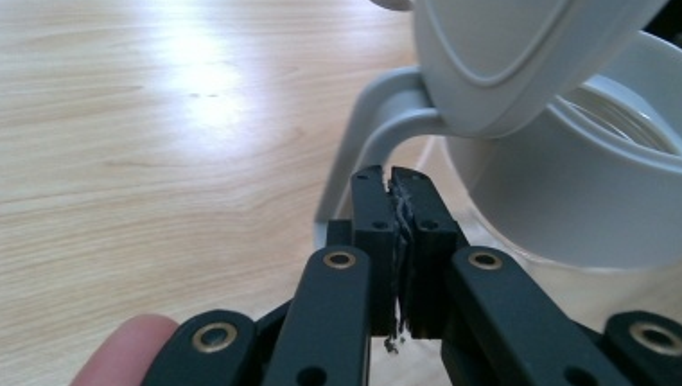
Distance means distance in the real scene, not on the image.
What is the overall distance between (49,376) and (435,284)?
123mm

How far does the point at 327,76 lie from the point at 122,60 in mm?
126

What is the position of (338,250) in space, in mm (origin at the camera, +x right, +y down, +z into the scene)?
(0, 11, 77)

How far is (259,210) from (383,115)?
0.08m

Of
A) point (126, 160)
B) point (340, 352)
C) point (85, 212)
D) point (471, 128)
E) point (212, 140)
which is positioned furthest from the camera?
point (212, 140)

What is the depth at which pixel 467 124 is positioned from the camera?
9.5 centimetres

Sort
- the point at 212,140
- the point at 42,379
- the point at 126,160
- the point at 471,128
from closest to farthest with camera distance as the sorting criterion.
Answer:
the point at 471,128, the point at 42,379, the point at 126,160, the point at 212,140

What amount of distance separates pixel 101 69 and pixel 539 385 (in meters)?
0.26

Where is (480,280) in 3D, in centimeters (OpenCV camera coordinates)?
(2.4, 1.5, 6.6)

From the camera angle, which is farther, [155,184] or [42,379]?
[155,184]

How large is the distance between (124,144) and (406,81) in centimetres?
14.4

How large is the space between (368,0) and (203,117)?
0.778ft

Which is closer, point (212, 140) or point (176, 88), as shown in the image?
point (212, 140)

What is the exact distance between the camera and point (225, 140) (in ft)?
0.68

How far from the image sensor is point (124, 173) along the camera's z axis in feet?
0.59

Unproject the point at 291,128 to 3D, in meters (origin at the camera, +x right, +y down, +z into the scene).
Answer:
(-0.028, -0.037, 0.224)

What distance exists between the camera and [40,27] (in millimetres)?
240

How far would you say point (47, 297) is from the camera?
137mm

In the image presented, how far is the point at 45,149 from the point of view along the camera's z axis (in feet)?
0.59

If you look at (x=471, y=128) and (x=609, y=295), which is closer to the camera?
(x=471, y=128)

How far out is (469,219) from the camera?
0.666 ft

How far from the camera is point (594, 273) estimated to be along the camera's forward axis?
19.3 centimetres

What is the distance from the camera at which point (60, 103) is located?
0.20 metres
